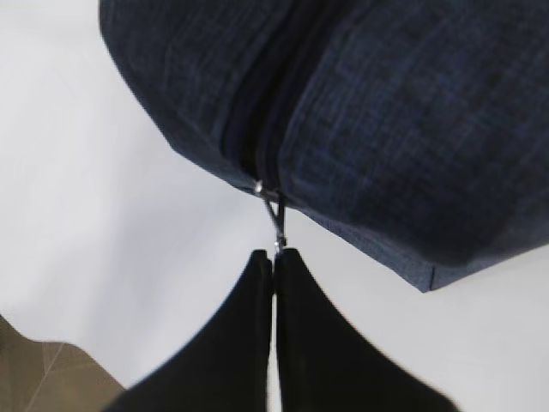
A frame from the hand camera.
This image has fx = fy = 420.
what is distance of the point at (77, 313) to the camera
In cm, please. Around 31.5 cm
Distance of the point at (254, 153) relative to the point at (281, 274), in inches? Around 1.2 in
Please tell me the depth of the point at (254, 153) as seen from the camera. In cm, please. Around 10.2 cm
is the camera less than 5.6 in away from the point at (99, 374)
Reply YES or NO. NO
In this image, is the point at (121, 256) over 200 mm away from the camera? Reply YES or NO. YES
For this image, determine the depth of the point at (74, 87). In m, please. Around 0.363 m
